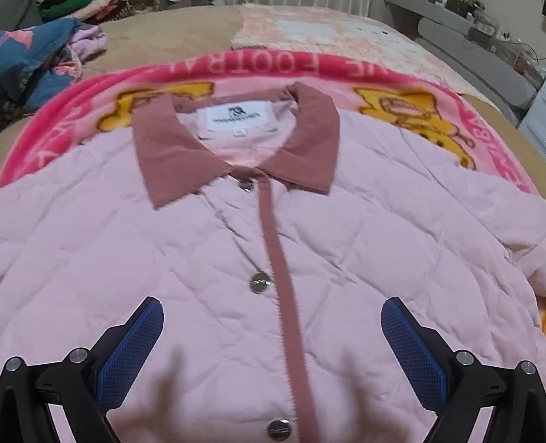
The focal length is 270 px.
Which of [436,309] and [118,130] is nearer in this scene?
[436,309]

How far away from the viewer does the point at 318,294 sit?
17.8cm

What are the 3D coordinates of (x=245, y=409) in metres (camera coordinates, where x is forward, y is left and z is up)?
(0.127, 0.016, -0.109)

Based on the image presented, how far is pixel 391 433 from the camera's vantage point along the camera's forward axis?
0.371 ft

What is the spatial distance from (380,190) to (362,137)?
7.7 cm

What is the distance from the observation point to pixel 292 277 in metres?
0.185

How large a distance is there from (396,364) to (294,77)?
1.447ft

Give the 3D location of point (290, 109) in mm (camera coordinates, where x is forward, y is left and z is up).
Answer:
(304, -21, 136)

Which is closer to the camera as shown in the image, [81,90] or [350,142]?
[350,142]

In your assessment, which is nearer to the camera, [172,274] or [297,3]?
[172,274]

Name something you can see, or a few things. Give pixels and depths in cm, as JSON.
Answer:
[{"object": "white label", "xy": [237, 117], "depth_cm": 29.2}, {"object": "bright pink blanket", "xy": [54, 126], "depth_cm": 31.8}, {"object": "matching collar", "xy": [195, 158], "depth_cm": 23.5}, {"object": "dusty-rose placket", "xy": [284, 299], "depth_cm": 17.5}, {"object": "jacket", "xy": [202, 299], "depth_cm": 17.1}, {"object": "tan bed", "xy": [167, 35], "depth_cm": 67.5}]

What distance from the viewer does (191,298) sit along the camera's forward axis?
170mm

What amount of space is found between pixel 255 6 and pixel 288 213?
4.480 ft

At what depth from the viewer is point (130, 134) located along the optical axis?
258 mm

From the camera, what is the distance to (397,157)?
26.1 cm

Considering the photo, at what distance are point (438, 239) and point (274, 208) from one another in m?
0.148

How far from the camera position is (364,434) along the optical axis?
114 mm

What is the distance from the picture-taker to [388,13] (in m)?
1.872
